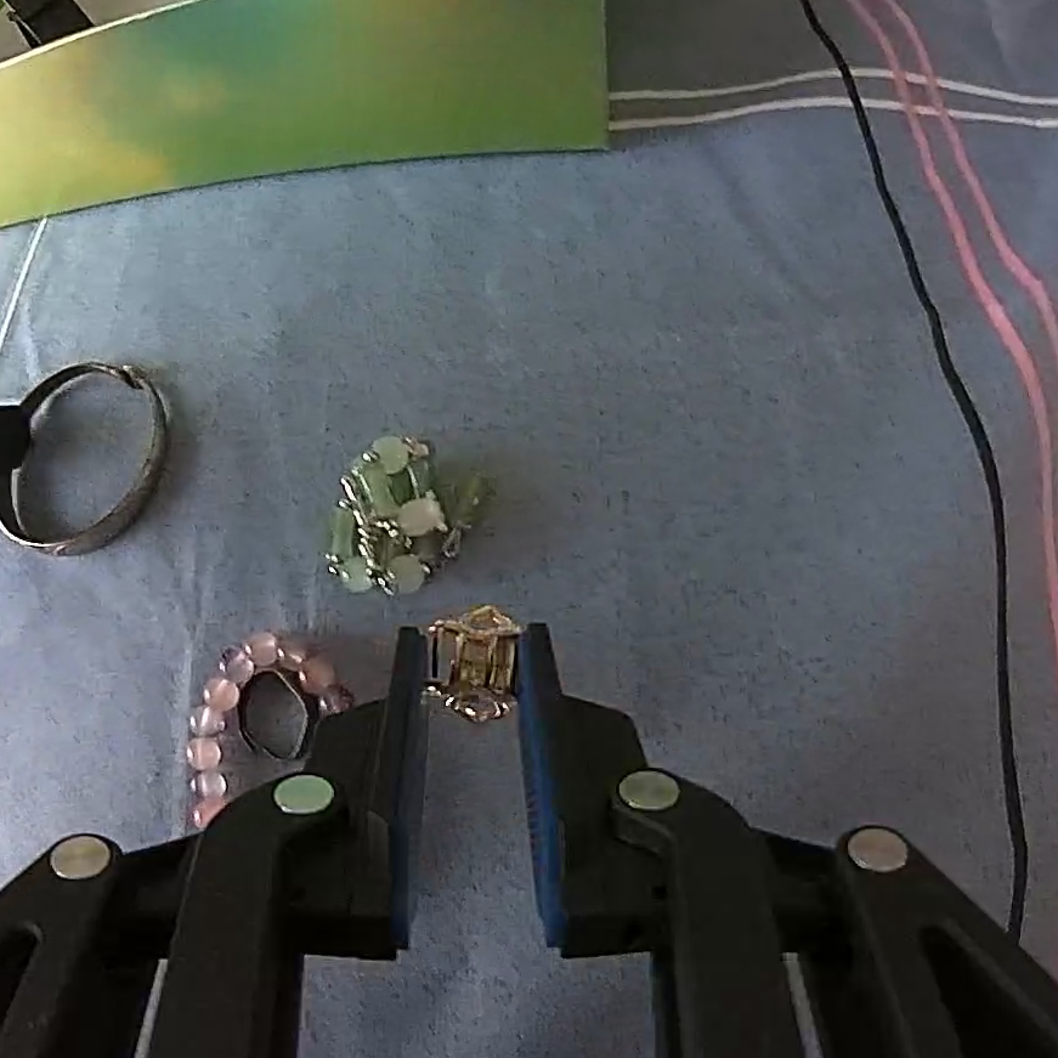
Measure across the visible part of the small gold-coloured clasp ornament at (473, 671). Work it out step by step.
Physical size ≈ 2.2 cm
Opposite edges: (473, 607), (473, 723)
Apparent size = 723 - 607 = 116 px
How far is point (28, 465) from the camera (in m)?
0.197
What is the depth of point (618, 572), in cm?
16.0
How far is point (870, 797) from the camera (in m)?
0.131
